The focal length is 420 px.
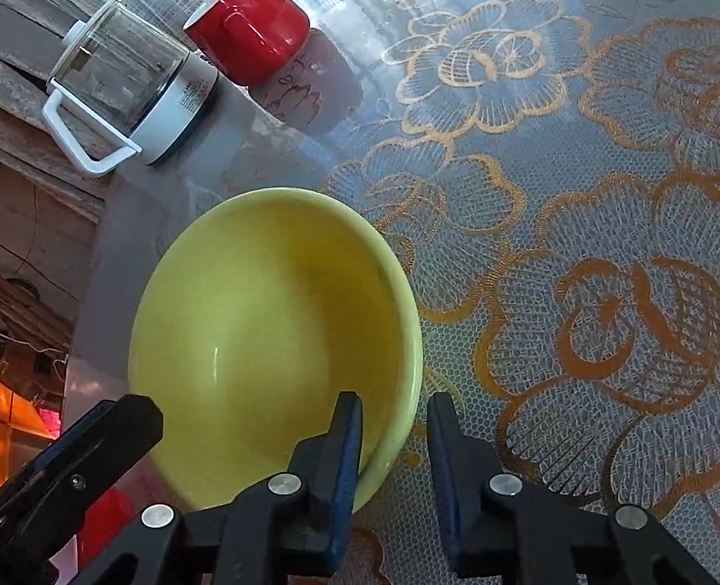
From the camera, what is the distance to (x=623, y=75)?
13.4cm

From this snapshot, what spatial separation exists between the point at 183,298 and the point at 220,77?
14.42 inches

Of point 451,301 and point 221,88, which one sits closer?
point 451,301

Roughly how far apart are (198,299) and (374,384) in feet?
0.266

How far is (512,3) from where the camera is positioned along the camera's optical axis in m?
0.191

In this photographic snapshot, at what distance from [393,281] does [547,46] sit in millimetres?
151

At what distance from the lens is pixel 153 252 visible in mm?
323

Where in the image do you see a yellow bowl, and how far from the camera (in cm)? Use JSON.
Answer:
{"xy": [267, 321], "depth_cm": 16.7}

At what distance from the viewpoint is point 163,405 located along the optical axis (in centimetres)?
14.9

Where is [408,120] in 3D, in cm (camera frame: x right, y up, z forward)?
(2.3, 8.7, 19.8)

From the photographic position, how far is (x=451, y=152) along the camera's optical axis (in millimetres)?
173

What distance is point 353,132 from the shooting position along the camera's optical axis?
219 mm

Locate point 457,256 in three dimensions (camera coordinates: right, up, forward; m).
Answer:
(0.036, 0.014, 0.152)

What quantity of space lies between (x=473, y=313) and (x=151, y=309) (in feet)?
0.412

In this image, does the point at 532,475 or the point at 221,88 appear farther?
the point at 221,88

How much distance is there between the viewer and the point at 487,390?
12.6 cm

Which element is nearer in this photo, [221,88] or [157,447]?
[157,447]

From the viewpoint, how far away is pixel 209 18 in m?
0.265
